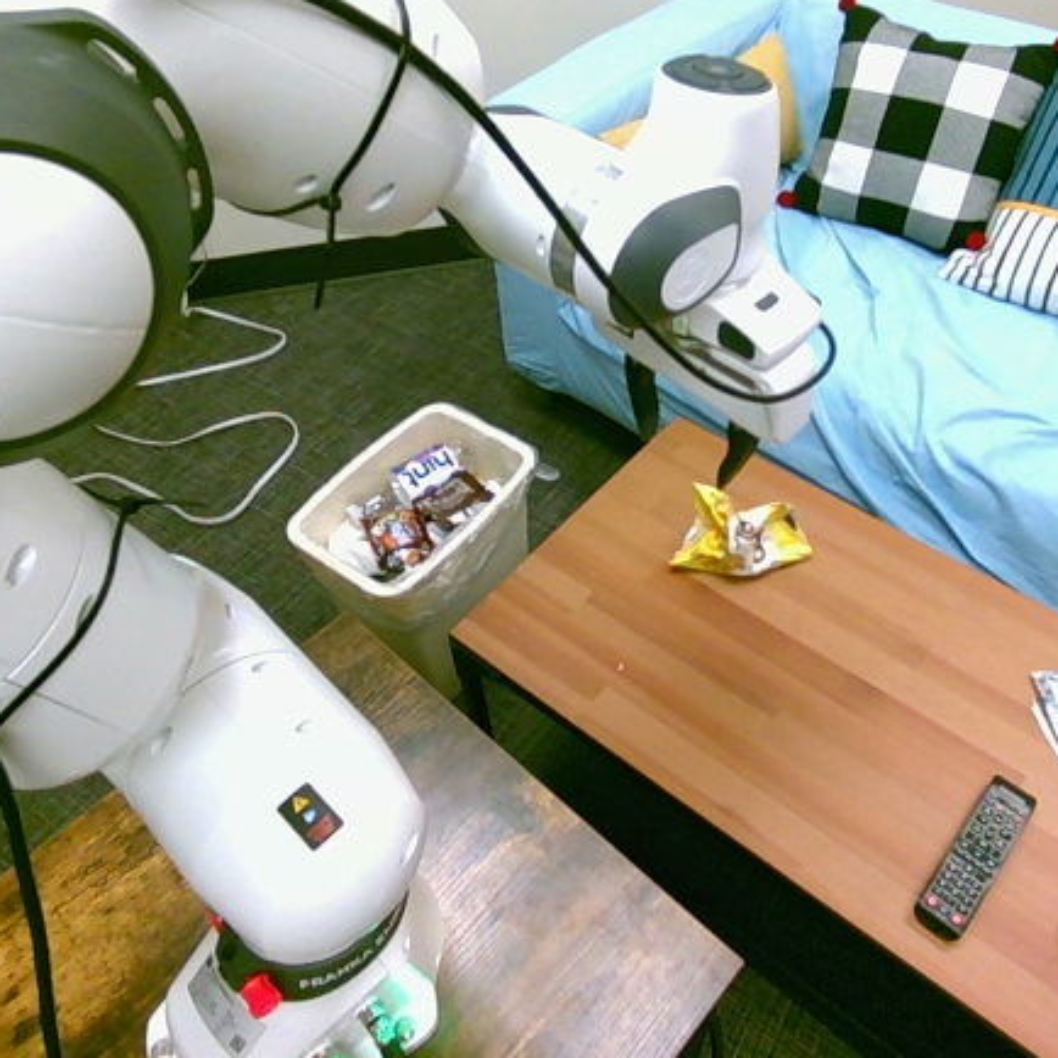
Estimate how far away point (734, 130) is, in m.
0.567
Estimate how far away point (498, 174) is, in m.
0.583
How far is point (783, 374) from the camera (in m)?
0.668
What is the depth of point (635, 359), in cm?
79.7
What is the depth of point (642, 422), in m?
0.842
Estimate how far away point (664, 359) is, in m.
0.755
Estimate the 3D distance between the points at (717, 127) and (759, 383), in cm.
19.3
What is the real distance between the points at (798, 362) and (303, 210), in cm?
39.8
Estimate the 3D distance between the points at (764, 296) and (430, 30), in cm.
36.7
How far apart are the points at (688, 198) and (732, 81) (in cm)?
7.9
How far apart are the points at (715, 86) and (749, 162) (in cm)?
5.1
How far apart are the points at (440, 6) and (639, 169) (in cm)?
22.1
